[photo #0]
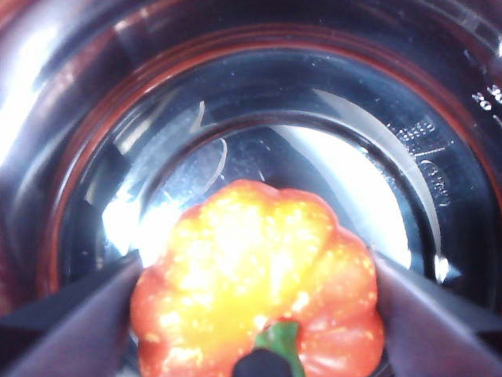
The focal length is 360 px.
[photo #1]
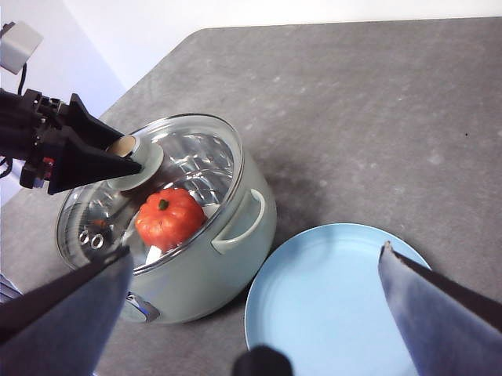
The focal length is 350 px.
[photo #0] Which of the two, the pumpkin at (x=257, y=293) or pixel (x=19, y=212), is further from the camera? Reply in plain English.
Looks like pixel (x=19, y=212).
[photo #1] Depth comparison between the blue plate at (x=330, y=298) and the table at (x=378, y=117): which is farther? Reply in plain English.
the table
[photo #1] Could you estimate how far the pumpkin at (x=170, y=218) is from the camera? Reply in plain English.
I'd estimate 41.3 cm.
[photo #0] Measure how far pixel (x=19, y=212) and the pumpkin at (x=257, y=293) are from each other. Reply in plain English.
Roughly 9.1 cm.
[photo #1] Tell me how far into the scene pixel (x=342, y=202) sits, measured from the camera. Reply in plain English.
46.9 cm.
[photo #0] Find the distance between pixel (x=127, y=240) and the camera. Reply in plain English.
The depth is 17.4 cm.
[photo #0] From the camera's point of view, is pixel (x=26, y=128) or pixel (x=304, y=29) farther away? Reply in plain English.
Pixel (x=304, y=29) is the more distant one.
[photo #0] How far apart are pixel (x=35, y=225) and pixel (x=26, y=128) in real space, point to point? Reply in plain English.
3.9 cm or so.
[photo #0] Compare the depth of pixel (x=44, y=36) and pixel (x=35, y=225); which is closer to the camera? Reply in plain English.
It looks like pixel (x=44, y=36) is nearer.
